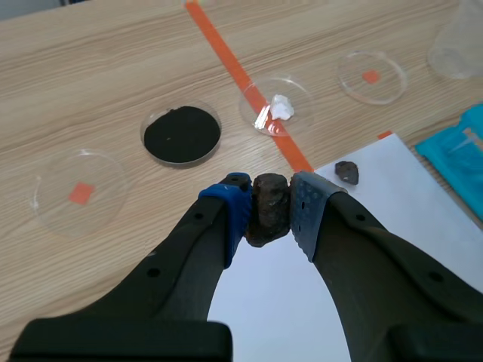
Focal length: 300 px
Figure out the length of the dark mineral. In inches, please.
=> 1.3 in
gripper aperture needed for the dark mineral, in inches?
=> 0.7 in
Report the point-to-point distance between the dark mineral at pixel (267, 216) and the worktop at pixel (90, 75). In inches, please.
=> 13.2 in
